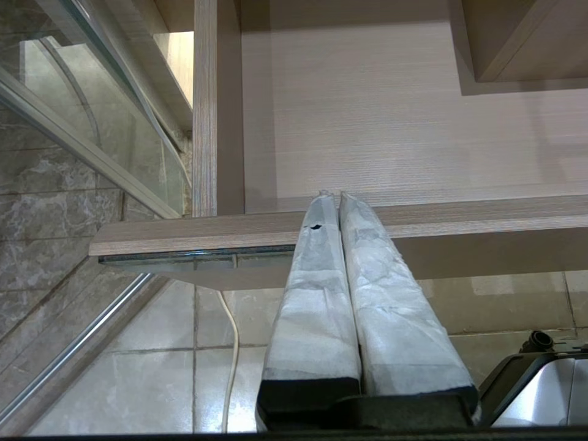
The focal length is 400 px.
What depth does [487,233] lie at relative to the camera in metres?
0.197

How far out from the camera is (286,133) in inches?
15.59

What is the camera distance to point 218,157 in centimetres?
27.5

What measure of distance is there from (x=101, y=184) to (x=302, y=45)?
0.390 meters

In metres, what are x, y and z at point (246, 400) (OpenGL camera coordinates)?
(-0.066, -0.251, -0.553)

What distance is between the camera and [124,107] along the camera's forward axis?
42.3 cm

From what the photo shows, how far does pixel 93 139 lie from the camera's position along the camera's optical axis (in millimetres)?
352

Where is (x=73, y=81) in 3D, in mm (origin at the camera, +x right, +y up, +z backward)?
(-183, 115, -337)

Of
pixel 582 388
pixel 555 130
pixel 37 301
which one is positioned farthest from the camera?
pixel 37 301

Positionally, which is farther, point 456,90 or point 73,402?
point 73,402

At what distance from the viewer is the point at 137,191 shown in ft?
1.405

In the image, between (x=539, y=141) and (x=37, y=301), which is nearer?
(x=539, y=141)

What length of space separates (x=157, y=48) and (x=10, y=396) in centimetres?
49.3

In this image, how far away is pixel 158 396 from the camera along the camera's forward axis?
21.90 inches

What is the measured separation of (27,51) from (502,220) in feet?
1.070

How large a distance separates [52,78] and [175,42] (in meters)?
0.235

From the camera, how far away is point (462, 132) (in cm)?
39.1
